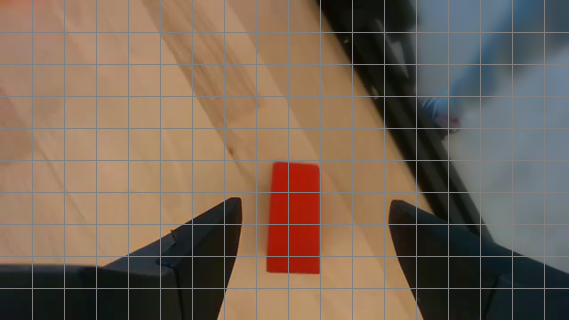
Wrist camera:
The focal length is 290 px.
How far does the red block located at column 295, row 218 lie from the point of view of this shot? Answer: About 17.8 cm
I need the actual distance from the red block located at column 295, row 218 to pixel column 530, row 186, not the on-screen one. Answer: About 83.8 cm
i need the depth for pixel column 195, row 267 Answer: About 6.8 cm
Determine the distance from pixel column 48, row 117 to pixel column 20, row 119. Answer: About 1.6 cm
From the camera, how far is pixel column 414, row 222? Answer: About 8.6 cm
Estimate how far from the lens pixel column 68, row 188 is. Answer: About 17.3 cm
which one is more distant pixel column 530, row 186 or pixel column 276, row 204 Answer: Pixel column 530, row 186
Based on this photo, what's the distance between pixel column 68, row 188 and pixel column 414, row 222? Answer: About 19.2 cm
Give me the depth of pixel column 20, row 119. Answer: About 17.0 cm
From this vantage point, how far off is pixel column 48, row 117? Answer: About 17.2 cm
